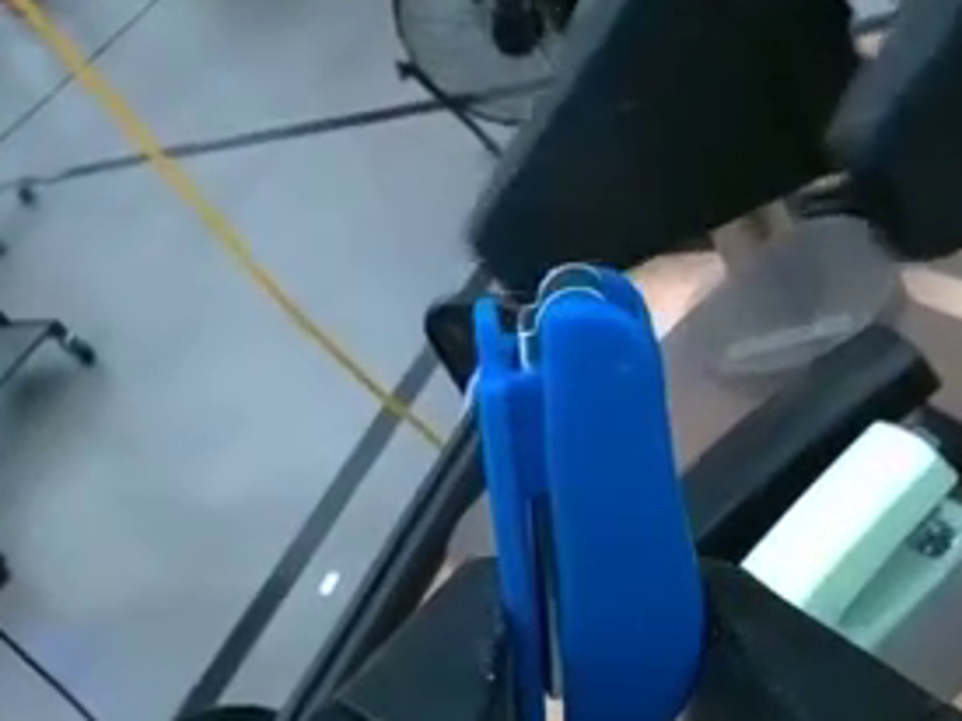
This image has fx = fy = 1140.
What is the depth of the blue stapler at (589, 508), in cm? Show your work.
Actual span ≈ 1.5 cm
Edges: (493, 522), (680, 496)
Span in pixels = √((680 - 493)² + (522 - 496)²) = 189 px
Distance from the camera = focal length × actual span / span in pixels = 1140 × 1.5 / 189 = 9.0 cm
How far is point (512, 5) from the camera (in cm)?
247.7
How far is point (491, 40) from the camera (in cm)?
258.5
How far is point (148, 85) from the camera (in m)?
4.754
